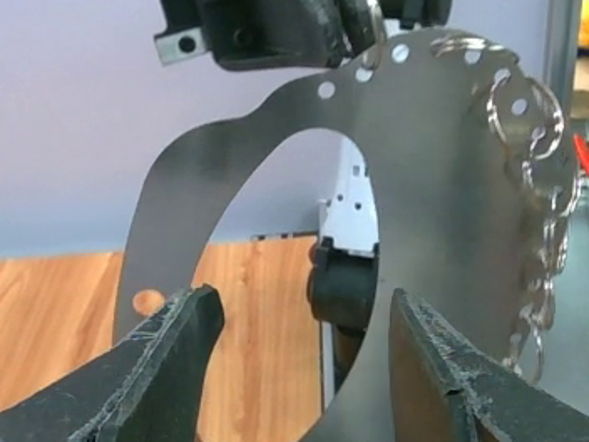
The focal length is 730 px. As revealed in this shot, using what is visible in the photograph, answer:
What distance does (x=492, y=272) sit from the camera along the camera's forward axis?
15.9 cm

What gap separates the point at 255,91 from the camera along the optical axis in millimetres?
876

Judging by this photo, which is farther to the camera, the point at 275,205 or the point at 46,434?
the point at 275,205

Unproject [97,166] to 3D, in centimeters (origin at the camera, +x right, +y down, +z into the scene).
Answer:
(-25.3, -7.0, 93.3)

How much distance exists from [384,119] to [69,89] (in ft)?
2.551

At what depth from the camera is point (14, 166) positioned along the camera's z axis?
0.935 meters

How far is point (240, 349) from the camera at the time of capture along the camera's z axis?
0.747 m

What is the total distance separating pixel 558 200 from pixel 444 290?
0.104 feet

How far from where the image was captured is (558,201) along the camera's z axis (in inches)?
6.12

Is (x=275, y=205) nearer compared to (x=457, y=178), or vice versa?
(x=457, y=178)

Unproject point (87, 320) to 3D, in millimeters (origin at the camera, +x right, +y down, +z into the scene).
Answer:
(-231, 111, 810)

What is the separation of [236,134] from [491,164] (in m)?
0.065

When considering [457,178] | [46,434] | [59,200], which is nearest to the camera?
[46,434]

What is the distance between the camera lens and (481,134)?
0.161 m

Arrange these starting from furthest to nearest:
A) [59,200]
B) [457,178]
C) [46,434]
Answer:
[59,200]
[457,178]
[46,434]

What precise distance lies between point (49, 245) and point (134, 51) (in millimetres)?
314

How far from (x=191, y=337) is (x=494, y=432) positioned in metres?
0.064

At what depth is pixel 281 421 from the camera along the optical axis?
2.166 feet

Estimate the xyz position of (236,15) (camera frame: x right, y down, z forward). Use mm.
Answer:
(-18, -64, 227)

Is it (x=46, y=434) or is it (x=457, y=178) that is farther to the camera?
(x=457, y=178)

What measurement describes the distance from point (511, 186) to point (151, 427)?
0.098m

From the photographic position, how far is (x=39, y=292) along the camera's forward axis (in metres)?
0.864

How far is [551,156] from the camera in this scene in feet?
0.512
